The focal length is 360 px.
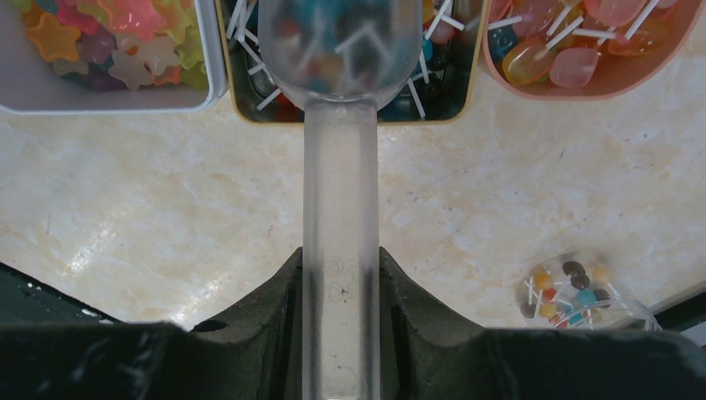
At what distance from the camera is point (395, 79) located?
11.5 cm

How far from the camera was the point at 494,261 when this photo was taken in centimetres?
29.9

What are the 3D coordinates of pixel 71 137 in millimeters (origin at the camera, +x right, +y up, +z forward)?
(-179, 41, 226)

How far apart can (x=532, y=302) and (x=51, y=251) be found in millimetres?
393

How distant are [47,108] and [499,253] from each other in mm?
302

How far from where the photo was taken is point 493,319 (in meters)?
0.339

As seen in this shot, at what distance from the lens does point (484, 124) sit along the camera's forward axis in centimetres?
23.5

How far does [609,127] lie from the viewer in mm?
240

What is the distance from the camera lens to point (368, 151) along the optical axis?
0.114m

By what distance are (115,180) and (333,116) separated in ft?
0.666

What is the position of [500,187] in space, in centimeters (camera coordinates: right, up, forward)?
(10.7, 1.1, 26.1)

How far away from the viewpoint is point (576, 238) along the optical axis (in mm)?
291

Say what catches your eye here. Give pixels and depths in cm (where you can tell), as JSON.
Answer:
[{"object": "orange tin", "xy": [616, 84], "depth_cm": 18.5}, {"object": "small clear cup", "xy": [569, 292]}, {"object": "white tray", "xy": [100, 95], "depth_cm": 18.2}, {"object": "clear scoop", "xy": [340, 167]}]

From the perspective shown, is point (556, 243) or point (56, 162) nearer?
point (56, 162)

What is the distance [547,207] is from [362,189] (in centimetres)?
21.6

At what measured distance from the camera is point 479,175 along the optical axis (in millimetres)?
255

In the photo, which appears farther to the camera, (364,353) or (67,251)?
(67,251)

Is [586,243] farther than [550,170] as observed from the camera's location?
Yes
